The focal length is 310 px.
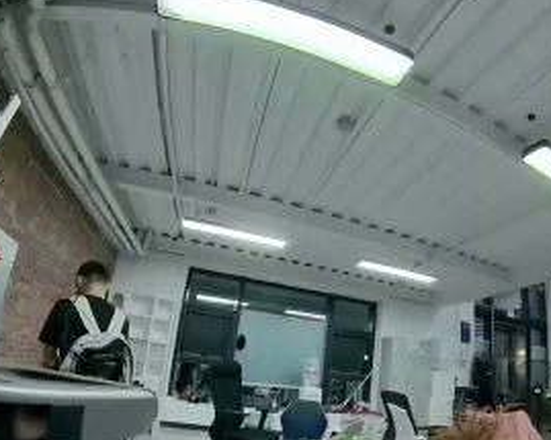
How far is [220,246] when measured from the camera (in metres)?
4.785

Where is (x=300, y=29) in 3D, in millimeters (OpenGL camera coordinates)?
(84, 865, -1367)

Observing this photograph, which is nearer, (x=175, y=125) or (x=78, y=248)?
(x=175, y=125)

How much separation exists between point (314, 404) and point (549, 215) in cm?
311.8

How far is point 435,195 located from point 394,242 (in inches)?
37.37

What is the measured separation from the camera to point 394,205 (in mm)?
3105

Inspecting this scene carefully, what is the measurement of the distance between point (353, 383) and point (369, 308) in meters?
1.300

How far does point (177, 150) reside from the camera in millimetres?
2955

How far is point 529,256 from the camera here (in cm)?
328.1

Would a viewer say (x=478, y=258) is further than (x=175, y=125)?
Yes

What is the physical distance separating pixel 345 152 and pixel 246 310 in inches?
115.94

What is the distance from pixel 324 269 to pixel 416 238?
170.7 cm

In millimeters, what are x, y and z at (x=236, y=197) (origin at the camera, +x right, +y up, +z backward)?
(-414, 243, -3403)

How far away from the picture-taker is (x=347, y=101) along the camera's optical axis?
2136 millimetres

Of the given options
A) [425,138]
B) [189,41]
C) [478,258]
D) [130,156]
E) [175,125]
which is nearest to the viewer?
[189,41]

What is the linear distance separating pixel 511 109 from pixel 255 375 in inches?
171.20

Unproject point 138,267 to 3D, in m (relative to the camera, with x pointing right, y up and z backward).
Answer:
(-2.089, -0.639, -4.602)

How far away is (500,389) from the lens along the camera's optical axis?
4.094 m

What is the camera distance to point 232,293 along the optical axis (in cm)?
467.9

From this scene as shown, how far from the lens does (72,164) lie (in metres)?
2.607

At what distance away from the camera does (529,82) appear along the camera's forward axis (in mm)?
1535

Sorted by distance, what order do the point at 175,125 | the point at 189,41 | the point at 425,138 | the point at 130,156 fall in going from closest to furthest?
the point at 189,41 → the point at 425,138 → the point at 175,125 → the point at 130,156

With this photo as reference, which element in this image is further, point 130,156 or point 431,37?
point 130,156
